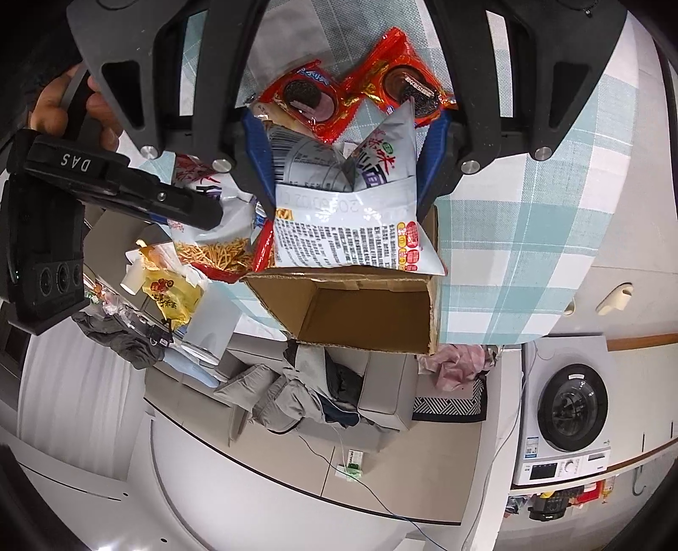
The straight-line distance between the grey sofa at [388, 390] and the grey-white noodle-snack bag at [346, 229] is 1.5 meters.
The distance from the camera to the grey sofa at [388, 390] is 1.4 meters.
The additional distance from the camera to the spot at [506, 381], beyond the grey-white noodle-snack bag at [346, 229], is 1.2 meters.
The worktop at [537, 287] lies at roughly 0.4 meters from the camera.
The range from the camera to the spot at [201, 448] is 2.1 meters.
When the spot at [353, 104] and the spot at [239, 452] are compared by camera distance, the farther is the spot at [239, 452].
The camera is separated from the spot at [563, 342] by 1.2 meters.
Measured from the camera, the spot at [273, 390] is 1.9 meters away.
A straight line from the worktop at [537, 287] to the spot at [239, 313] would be 1.0 meters long.
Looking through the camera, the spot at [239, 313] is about 1.0 meters away.
